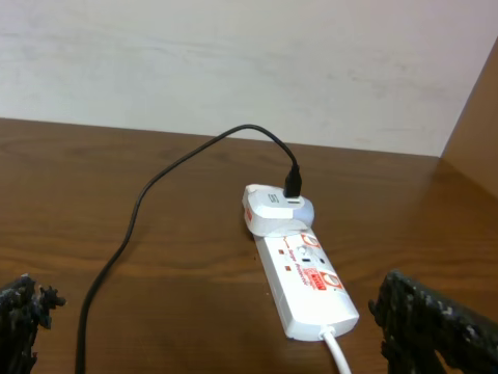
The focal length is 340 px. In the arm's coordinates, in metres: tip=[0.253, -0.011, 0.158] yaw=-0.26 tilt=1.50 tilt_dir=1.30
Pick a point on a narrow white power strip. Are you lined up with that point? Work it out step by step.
Narrow white power strip: pixel (319, 313)
Going straight down, the gripper lands: below the image
Error right in the image: about 0.109 m
Error up in the image: about 0.124 m
Image right, in the arm's axes = (cos(yaw), sin(yaw)) = (cos(-0.26), sin(-0.26)) = (0.966, -0.257)
Image up, in the arm's axes = (-sin(yaw), cos(yaw)) = (0.257, 0.966)
Move = error right * image right + error up * image up = 0.109 * (0.966, -0.257) + 0.124 * (0.257, 0.966) = (0.137, 0.092) m
New position = tip + move = (0.253, -0.011) + (0.137, 0.092) = (0.390, 0.081) m
Distance to move = sqrt(0.137^2 + 0.092^2) = 0.165 m
Lined up (within 0.02 m)? 0.165 >= 0.02, so no
